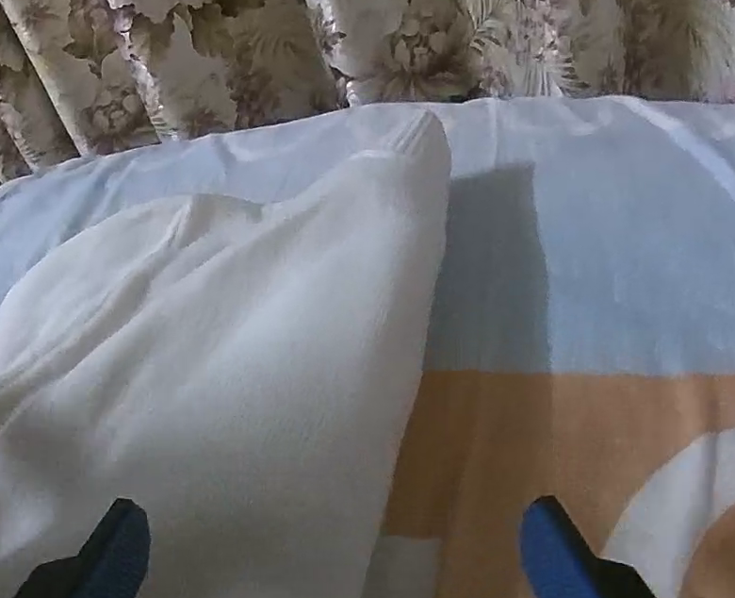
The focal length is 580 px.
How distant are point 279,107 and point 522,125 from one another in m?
0.42

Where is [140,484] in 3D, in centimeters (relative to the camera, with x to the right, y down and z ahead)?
(-6.9, 5.5, 16.1)

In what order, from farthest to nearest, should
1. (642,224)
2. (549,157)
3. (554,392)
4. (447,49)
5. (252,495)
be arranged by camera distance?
(447,49), (549,157), (642,224), (554,392), (252,495)

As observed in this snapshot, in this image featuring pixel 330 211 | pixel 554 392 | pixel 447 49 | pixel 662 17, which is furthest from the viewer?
pixel 447 49

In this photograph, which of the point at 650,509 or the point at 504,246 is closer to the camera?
the point at 650,509

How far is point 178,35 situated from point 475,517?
0.57m

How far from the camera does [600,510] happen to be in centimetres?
16.7

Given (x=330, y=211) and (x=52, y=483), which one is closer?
(x=52, y=483)

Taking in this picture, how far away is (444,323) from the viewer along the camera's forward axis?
9.73 inches

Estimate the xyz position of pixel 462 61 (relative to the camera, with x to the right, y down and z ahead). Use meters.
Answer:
(0.111, -0.274, 0.627)

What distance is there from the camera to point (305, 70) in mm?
678

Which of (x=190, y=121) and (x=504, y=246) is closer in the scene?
(x=504, y=246)

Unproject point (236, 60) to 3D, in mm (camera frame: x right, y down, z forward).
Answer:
(-148, -280, 628)

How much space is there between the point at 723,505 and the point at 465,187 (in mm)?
216

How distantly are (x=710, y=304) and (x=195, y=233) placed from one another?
0.23 metres

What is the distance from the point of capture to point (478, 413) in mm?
208

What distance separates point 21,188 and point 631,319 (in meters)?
0.51

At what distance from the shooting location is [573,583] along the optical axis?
8.5 cm

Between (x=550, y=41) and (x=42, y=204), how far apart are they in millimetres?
467

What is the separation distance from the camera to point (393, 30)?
57.7cm

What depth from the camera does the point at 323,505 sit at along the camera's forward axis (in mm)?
153

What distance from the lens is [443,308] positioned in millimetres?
254

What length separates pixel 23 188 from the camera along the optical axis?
0.47m
